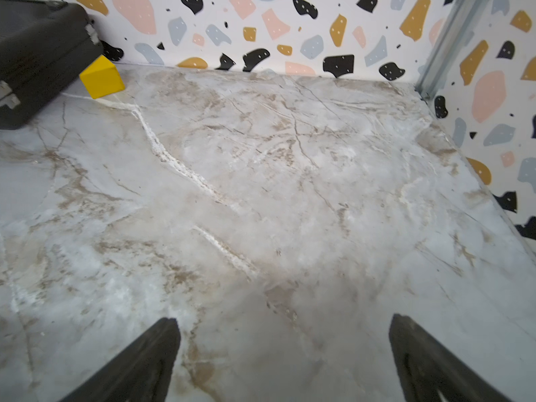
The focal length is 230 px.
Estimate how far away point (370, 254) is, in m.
0.191
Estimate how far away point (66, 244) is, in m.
0.176
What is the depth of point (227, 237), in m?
0.190
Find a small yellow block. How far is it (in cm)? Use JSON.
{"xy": [103, 81], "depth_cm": 29.0}
